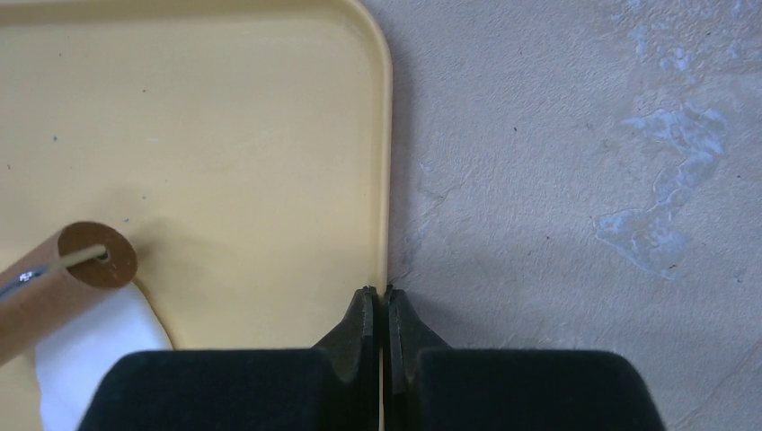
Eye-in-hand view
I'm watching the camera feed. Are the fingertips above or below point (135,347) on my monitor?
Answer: In the frame, the fingertips are above point (135,347).
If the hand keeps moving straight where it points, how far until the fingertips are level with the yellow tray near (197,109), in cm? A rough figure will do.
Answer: Roughly 6 cm ahead of the tips.
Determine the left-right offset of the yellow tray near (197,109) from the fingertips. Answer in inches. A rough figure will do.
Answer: Around 3 in left.
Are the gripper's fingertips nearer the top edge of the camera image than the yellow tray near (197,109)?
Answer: No.
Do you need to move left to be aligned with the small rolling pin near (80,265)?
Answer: Yes.
